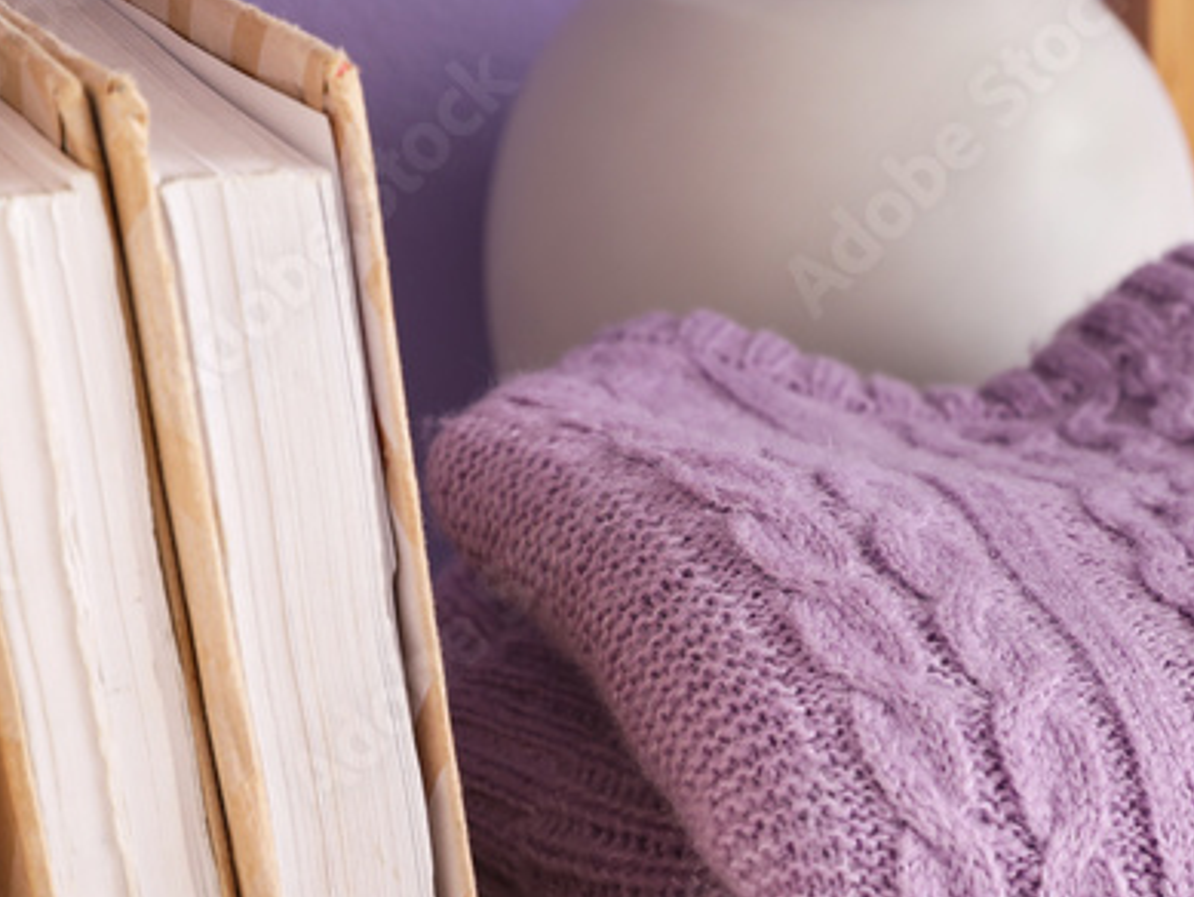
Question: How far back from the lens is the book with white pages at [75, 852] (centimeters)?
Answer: 55.2 centimeters.

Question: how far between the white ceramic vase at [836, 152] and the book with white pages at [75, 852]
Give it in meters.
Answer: 0.262 meters.

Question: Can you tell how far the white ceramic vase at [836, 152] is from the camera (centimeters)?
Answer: 76.9 centimeters.

